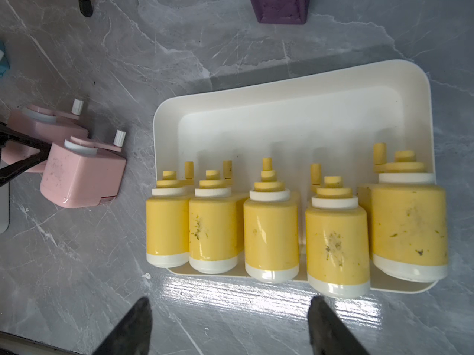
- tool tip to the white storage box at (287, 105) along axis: 219mm
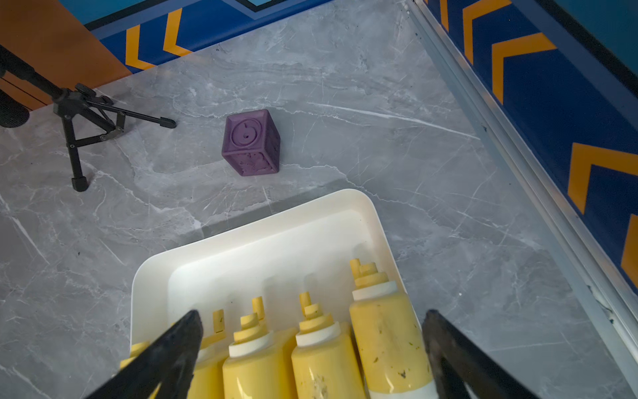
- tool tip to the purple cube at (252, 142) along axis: 199mm
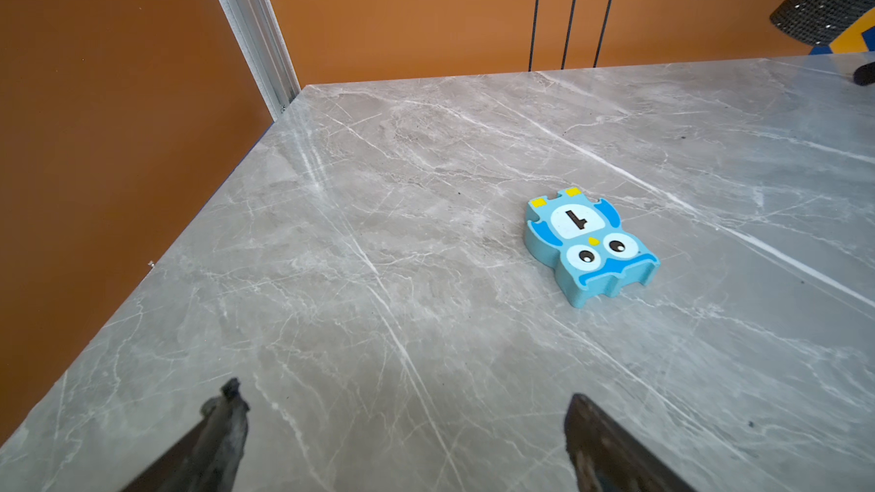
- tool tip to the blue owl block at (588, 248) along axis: 101mm
